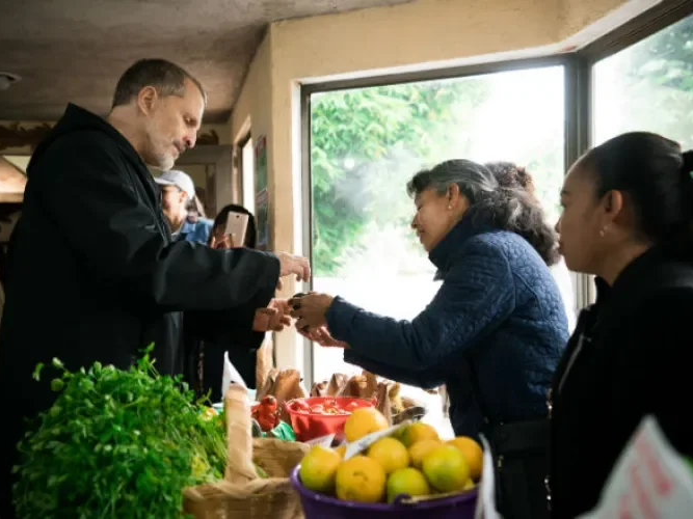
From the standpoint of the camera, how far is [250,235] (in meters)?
3.52

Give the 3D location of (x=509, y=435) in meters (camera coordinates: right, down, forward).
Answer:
(0.32, 0.34, 1.35)

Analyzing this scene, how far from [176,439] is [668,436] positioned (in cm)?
74

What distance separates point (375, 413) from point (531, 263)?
0.62m

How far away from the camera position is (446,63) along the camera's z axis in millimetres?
3033

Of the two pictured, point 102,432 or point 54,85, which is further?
point 54,85

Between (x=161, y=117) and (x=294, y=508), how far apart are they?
1228mm

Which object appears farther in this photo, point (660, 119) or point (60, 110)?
point (60, 110)

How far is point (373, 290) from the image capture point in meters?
3.45

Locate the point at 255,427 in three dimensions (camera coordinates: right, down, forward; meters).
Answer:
(-0.21, 0.38, 1.56)

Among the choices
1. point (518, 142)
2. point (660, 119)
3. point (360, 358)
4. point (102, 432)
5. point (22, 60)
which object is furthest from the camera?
point (22, 60)

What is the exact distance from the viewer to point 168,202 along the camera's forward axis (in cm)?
357

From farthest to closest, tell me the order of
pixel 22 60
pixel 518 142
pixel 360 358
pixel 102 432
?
pixel 22 60 > pixel 518 142 > pixel 360 358 > pixel 102 432

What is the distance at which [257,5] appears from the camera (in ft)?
10.1

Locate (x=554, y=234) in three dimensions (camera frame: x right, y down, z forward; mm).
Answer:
(558, -68, 1862)

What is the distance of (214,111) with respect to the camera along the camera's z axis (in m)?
5.38

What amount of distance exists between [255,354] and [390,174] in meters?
1.17

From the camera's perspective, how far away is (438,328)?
5.12 ft

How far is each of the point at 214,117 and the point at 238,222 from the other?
256 centimetres

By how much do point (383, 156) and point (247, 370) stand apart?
1291mm

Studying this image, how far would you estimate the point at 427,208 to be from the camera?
1.89 metres

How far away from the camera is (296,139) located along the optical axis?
3347mm

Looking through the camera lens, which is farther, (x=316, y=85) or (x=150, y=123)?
(x=316, y=85)
